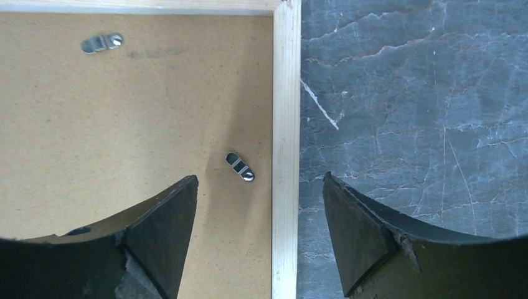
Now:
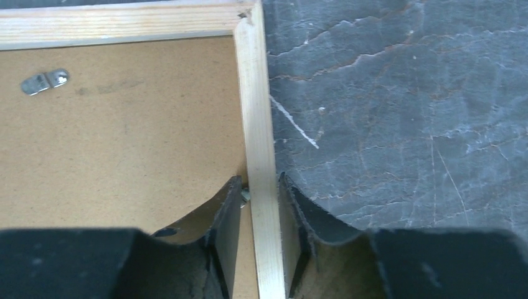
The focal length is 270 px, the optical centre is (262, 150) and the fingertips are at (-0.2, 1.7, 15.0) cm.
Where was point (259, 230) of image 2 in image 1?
[278, 198]
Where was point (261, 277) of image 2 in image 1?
[276, 242]
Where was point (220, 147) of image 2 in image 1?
[250, 116]
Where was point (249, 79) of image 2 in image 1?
[283, 56]
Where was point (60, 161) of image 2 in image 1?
[106, 116]
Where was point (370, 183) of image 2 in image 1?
[383, 167]
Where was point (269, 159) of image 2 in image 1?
[295, 134]
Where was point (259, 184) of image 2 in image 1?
[283, 154]
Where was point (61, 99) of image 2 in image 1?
[114, 60]
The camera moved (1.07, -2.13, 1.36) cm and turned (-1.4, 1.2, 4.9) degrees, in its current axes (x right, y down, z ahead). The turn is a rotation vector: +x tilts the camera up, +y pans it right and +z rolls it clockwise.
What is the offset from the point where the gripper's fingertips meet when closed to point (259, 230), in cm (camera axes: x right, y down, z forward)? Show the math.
Same point in image 1: (278, 198)
Lens distortion: small
With the camera's turn undone = (278, 198) rotated by (1.4, -1.2, -4.9) degrees = (276, 190)
Parallax in y = 190 - 230 = -40 px
Pixels from centre = 190 - 150 = 40 px
Depth = (focal length * move down - pixels from centre * move ahead) / parallax = (270 * (-2.13) - 40 * 1.36) / (-40) = (-575.1 - 54.4) / (-40) = -629.5 / (-40) = 15.7 cm
Right of the camera = (x - centre x) * depth / focal length = (259 - 262) * 15.7 / 270 = -0.2 cm
Down from the camera = (y - centre y) * depth / focal length = (230 - 150) * 15.7 / 270 = 4.7 cm
From the fingertips = (right, down, depth) - fingertips = (-0.2, 4.7, 15.7) - (-0.2, 1.7, 15.0) = (0.0, 3.0, 0.7) cm
Between the fingers? no
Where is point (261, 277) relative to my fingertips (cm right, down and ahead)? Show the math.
Same point in image 1: (276, 242)
Lens distortion: small
With the camera's turn undone = (276, 242) rotated by (1.4, -1.2, -4.9) degrees = (278, 233)
Parallax in y = 233 - 277 = -44 px
Pixels from centre = 233 - 150 = 83 px
Depth = (focal length * move down - pixels from centre * move ahead) / parallax = (270 * (-2.13) - 83 * 1.36) / (-44) = (-575.1 - 112.88) / (-44) = -687.98 / (-44) = 15.6 cm
Right of the camera = (x - centre x) * depth / focal length = (261 - 262) * 15.6 / 270 = -0.1 cm
Down from the camera = (y - centre y) * depth / focal length = (277 - 150) * 15.6 / 270 = 7.3 cm
From the fingertips = (right, down, depth) - fingertips = (-0.1, 7.3, 15.6) - (-0.2, 1.7, 15.0) = (0.1, 5.6, 0.6) cm
Between the fingers? no
